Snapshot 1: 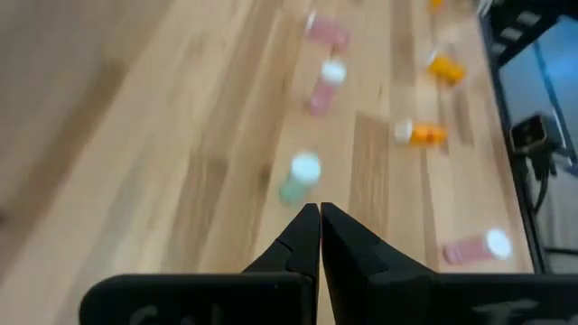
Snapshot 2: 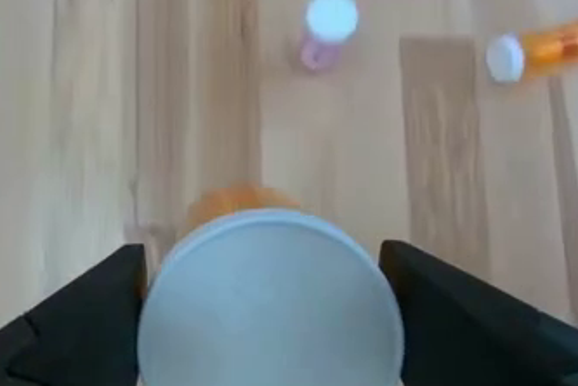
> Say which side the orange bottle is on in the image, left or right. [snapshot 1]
right
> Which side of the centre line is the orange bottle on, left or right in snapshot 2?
right
